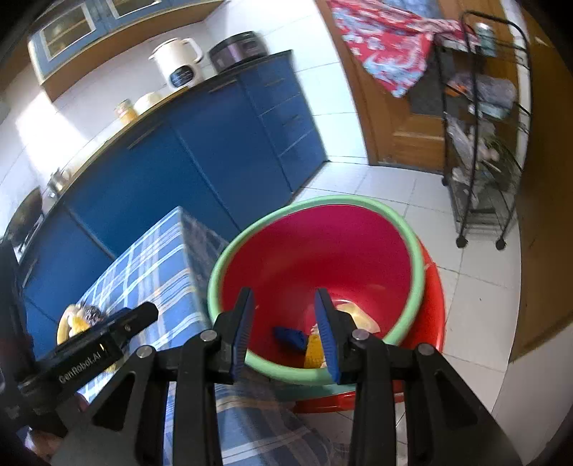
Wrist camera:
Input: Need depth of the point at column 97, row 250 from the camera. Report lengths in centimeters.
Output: Roughly 55.4 centimeters.
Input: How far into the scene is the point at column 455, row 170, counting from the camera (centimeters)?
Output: Roughly 67.8 centimeters.
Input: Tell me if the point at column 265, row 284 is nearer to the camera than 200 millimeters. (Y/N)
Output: N.
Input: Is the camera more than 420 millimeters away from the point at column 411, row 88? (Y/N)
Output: Y.
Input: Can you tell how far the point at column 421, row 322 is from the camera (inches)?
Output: Roughly 7.9 inches.
